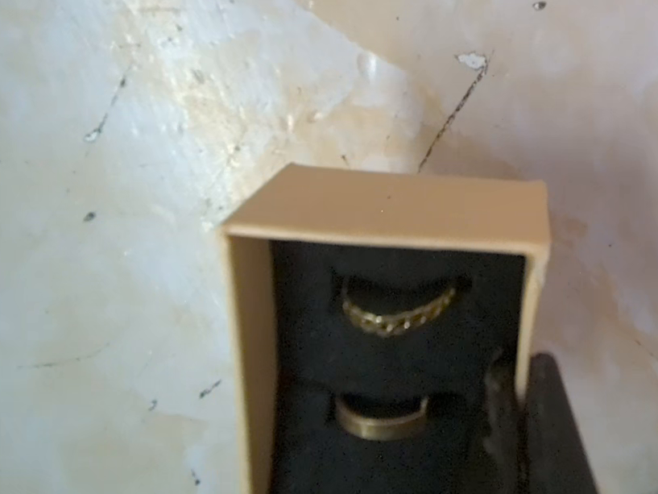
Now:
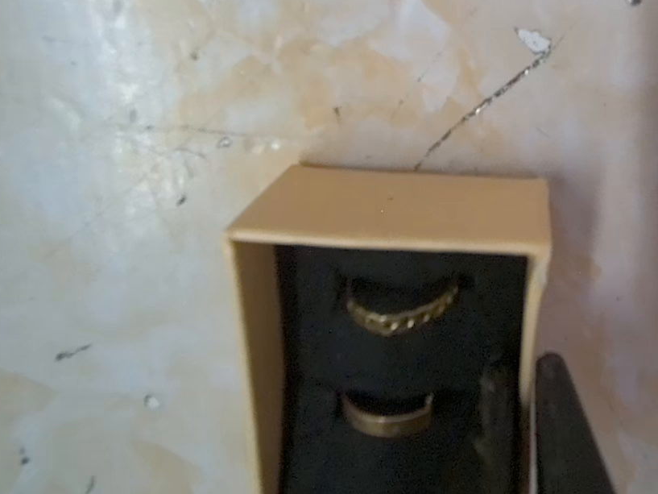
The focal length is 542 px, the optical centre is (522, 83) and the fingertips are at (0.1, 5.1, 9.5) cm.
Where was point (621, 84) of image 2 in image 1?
[551, 71]
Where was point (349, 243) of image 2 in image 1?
[345, 240]
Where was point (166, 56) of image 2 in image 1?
[219, 154]
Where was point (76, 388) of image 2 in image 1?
[219, 417]
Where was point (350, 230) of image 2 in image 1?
[346, 226]
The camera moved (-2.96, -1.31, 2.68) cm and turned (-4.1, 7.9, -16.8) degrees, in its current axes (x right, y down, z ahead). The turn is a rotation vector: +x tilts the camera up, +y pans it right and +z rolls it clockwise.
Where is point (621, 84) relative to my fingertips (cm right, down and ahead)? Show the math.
In image 1: (551, 71)
Lens distortion: small
Without the rotation = (551, 71) rotated by (4.1, -7.9, 16.8) degrees = (485, 31)
Disparity in x = 485 − 621 = -136 px
Pixels from centre = 485 − 522 = -37 px
Depth = (focal length × move right − pixels from centre × move ahead) ÷ disparity = (542 × (-2.96) − (-37) × 2.68) ÷ (-136) = (-1604.32 − (-99.16)) ÷ (-136) = -1505.16 ÷ (-136) = 11.1 cm
Right of the camera = (x − centre x) × depth ÷ focal length = (621 − 522) × 11.1 ÷ 542 = 2.0 cm
Down from the camera = (y − centre y) × depth ÷ focal length = (84 − 83) × 11.1 ÷ 542 = 0.0 cm
Offset = (right, down, depth) − fingertips = (2.0, 0.0, 11.1) − (0.1, 5.1, 9.5) = (1.9, -5.1, 1.6) cm
Between the fingers? no
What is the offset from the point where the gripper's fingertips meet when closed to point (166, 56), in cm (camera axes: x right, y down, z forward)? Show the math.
In image 1: (219, 154)
Lens distortion: small
Without the rotation = (219, 154) rotated by (4.1, -7.9, 16.8) degrees = (110, 10)
Disparity in x = 110 − 166 = -56 px
Pixels from centre = 110 − 522 = -412 px
Depth = (focal length × move right − pixels from centre × move ahead) ÷ disparity = (542 × (-2.96) − (-412) × 2.68) ÷ (-56) = (-1604.32 − (-1104.16)) ÷ (-56) = -500.16 ÷ (-56) = 8.9 cm
Right of the camera = (x − centre x) × depth ÷ focal length = (166 − 522) × 8.9 ÷ 542 = -5.8 cm
Down from the camera = (y − centre y) × depth ÷ focal length = (56 − 83) × 8.9 ÷ 542 = -0.4 cm
Offset = (right, down, depth) − fingertips = (-5.8, -0.4, 8.9) − (0.1, 5.1, 9.5) = (-5.9, -5.5, -0.6) cm
Between the fingers? no
